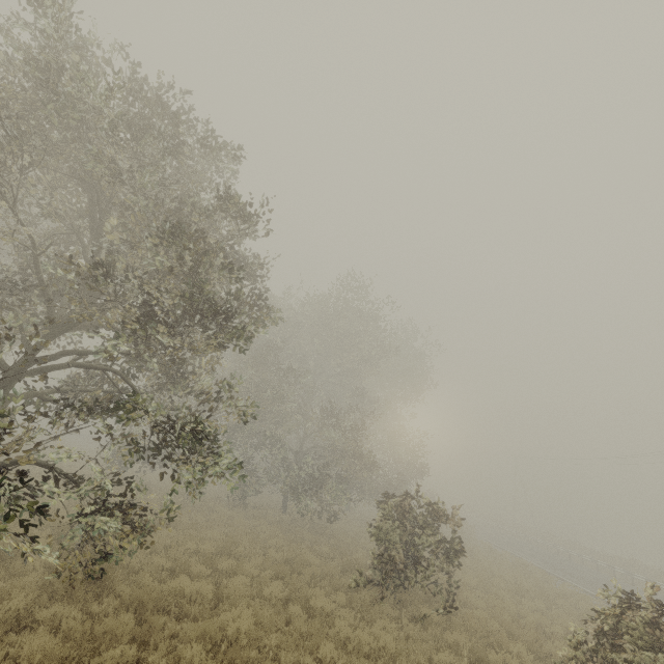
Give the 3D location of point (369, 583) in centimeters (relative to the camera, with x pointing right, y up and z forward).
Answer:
(125, -829, 1094)

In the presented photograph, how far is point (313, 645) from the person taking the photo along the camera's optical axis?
704 cm

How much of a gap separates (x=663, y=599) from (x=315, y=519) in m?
23.5

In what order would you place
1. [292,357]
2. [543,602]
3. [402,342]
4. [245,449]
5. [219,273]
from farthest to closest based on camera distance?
[402,342], [292,357], [245,449], [543,602], [219,273]

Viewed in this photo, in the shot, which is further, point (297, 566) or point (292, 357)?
point (292, 357)

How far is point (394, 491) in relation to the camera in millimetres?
26500

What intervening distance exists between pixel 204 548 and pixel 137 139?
1255 cm

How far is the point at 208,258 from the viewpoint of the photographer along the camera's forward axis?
612cm

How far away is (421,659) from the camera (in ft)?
25.0

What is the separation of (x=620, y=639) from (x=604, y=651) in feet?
1.42

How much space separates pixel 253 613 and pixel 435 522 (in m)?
6.85

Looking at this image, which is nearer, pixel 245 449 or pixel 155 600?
pixel 155 600

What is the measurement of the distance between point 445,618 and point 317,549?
700 centimetres

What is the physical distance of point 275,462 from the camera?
2056 centimetres

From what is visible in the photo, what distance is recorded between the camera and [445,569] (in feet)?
36.6

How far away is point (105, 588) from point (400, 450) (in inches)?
943

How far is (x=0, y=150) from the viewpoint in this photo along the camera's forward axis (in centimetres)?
624

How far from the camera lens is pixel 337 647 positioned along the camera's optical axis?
305 inches

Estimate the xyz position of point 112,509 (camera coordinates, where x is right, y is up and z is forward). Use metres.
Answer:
(-4.55, -3.69, 6.89)

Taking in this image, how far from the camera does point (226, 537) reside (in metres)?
13.6

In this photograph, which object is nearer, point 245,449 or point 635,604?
point 635,604

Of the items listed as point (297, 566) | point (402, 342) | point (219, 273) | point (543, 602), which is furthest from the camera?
point (402, 342)
